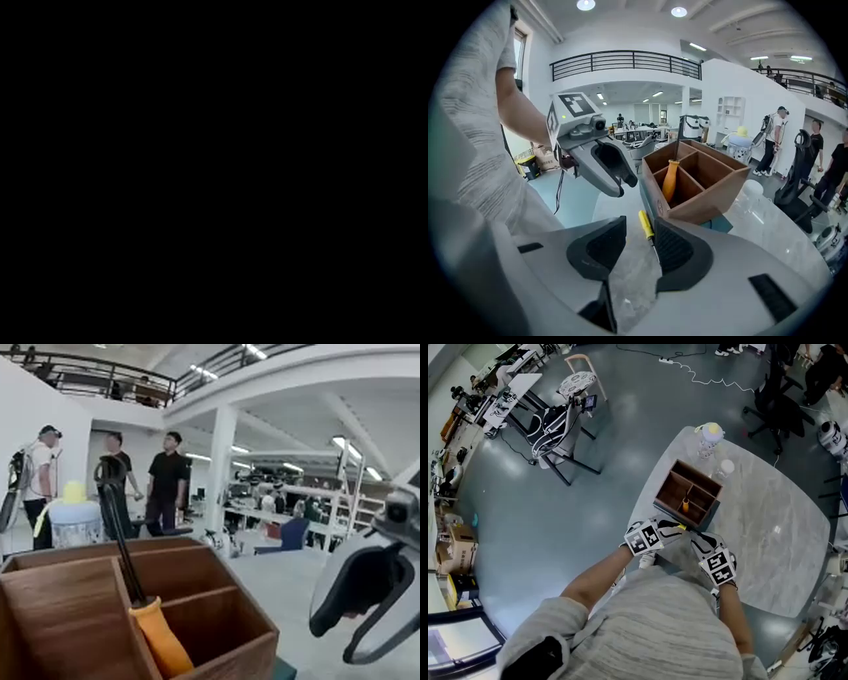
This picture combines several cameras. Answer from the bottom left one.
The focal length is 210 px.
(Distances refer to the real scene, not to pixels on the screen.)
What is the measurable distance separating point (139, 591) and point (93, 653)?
10.3 cm

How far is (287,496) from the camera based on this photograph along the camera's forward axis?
2.927 metres

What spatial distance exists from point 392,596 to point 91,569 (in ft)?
0.747

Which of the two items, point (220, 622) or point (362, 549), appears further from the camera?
point (220, 622)

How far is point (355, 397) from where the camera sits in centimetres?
269.0

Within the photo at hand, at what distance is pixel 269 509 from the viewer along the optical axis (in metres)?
3.063

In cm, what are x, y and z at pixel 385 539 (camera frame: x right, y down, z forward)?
(14.3, 1.4, 13.6)

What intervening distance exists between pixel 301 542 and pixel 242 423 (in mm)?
3224

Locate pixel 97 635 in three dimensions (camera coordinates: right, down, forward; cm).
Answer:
(-10.9, 10.1, 17.1)

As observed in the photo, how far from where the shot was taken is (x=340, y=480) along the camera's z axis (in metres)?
1.991

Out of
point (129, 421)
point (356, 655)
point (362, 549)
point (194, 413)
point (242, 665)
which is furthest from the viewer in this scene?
point (129, 421)

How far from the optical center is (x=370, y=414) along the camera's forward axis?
2.901m

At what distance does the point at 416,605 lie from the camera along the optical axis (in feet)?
0.265

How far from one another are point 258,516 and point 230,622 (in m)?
2.890

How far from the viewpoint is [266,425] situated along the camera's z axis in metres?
4.519

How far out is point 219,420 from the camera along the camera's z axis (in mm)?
3528

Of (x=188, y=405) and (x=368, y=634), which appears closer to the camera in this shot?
(x=368, y=634)

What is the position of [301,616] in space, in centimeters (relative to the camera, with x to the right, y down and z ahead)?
(19.5, 22.6, 39.5)

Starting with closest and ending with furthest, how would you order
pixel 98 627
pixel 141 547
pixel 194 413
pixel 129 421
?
pixel 98 627 → pixel 141 547 → pixel 194 413 → pixel 129 421

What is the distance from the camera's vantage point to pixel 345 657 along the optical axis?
9.3 centimetres

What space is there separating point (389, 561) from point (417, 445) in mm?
4890

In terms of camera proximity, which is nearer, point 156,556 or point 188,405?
point 156,556

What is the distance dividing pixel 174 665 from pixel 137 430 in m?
6.022
